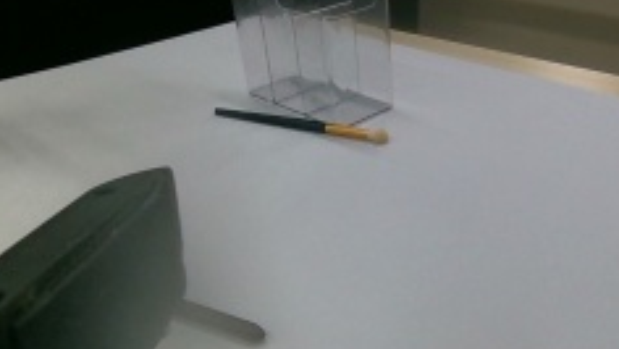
So how far is the spot at pixel (329, 27) from the spot at pixel (321, 122), in cm? Leave out the unit. Answer: 7.2
So how far is the spot at pixel (504, 213) from the spot at pixel (478, 219), in cm? Leave out the unit. Answer: 1.6
So how far is the spot at pixel (153, 116) from the spot at pixel (483, 80), in cm? Leave out the unit. Answer: 28.0
From the camera, how far is the spot at pixel (478, 219), in cm? Leave out the unit. Answer: 30.7
Find the depth of the spot at pixel (321, 122). Use cm. Leave out the unit. Answer: 43.5
how far away is the spot at pixel (504, 213) from the camera in this shot
Use cm. Leave out the unit. Answer: 30.8
Along the optical axis, what's the offset from the spot at pixel (329, 27) to the spot at pixel (483, 80), in cm? Leave out the unit. Answer: 8.0
